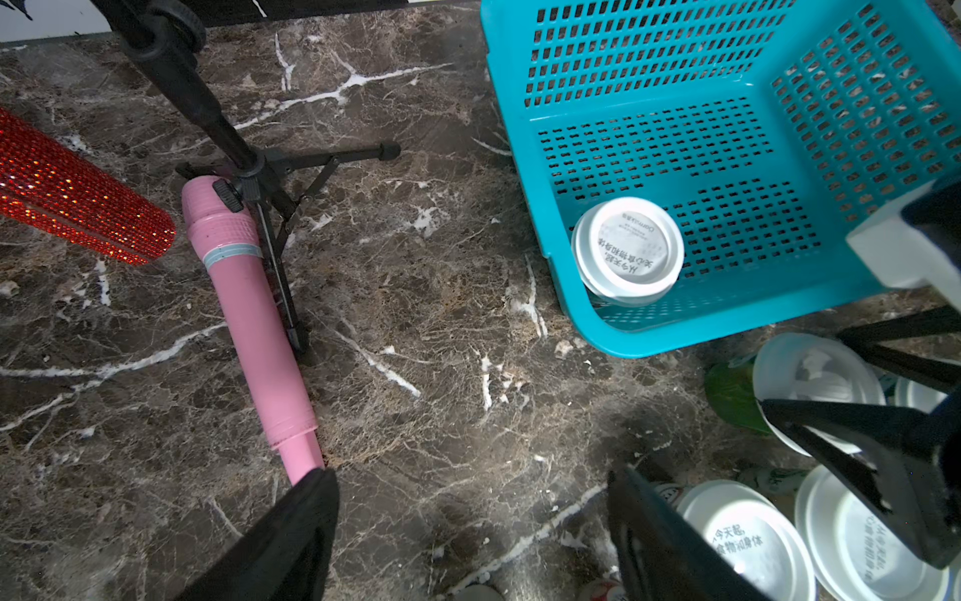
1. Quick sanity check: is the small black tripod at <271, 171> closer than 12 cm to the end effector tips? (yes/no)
No.
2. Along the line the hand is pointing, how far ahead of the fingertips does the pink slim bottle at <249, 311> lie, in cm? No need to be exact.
About 15 cm.
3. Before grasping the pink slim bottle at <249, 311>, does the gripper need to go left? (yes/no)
Yes.
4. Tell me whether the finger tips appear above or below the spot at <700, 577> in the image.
Above.
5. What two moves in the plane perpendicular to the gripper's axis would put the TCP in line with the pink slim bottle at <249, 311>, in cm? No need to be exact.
16 cm left, 3 cm down.
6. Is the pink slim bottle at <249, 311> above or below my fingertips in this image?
Above.
